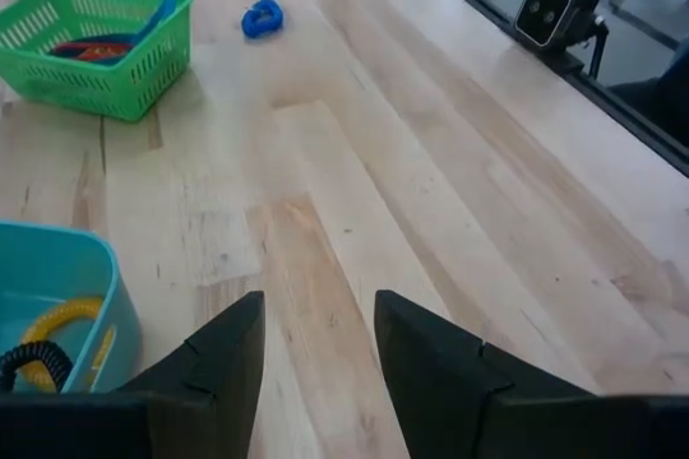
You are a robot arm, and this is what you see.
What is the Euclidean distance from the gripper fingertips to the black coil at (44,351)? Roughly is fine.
150 millimeters
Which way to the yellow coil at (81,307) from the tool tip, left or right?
Left
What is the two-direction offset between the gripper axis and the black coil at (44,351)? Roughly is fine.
122 millimeters to the left / 61 millimeters down
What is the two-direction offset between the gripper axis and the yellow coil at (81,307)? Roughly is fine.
119 millimeters to the left / 57 millimeters down
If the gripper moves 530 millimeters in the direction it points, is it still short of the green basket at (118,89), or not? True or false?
False
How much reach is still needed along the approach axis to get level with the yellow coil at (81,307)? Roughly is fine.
95 millimeters
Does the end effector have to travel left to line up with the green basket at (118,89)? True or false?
True
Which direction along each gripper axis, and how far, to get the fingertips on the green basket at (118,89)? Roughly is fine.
130 millimeters to the left / 52 millimeters up / 215 millimeters forward
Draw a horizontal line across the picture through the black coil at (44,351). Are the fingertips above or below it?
Above
